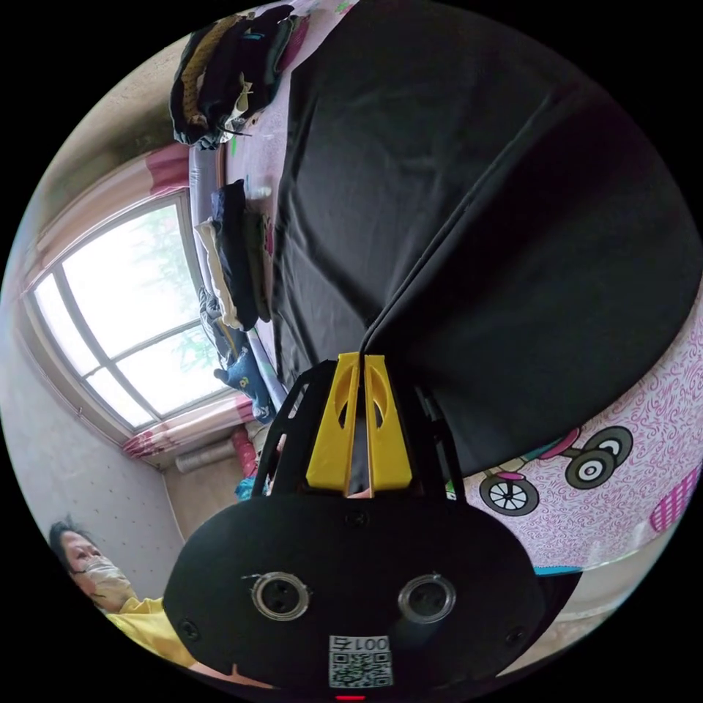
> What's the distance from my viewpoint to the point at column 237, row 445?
That's 258.2 centimetres.
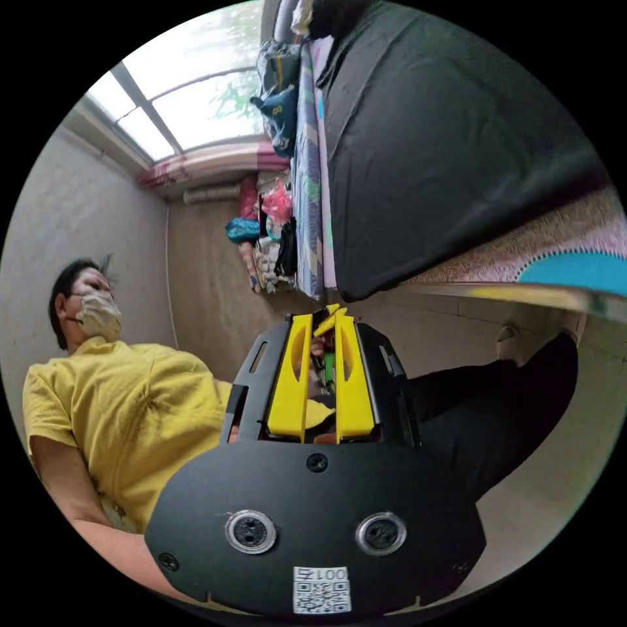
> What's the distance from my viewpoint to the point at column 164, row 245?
That's 256.5 centimetres.
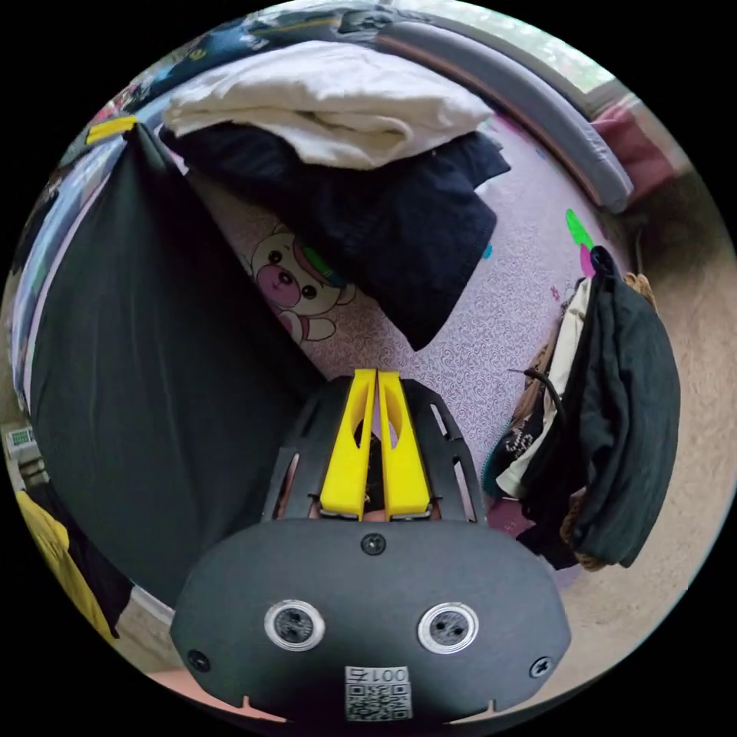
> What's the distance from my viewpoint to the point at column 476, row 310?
That's 24.3 centimetres.
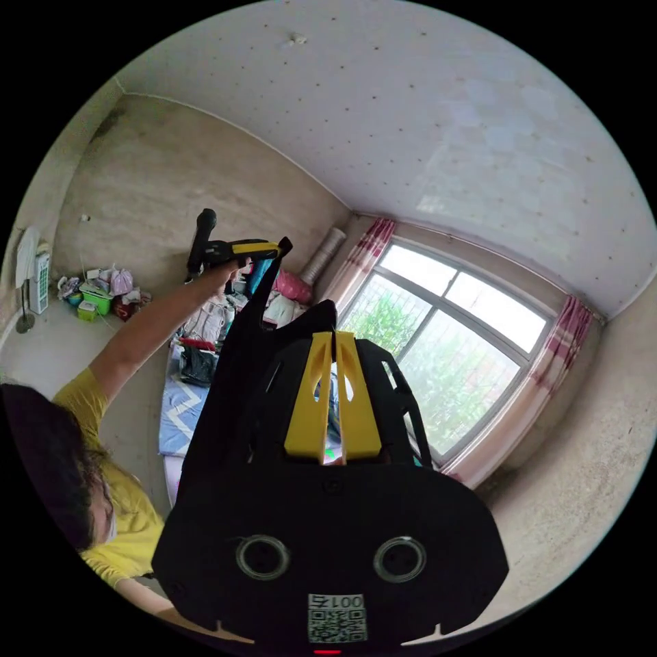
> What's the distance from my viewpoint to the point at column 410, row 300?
That's 232.4 centimetres.
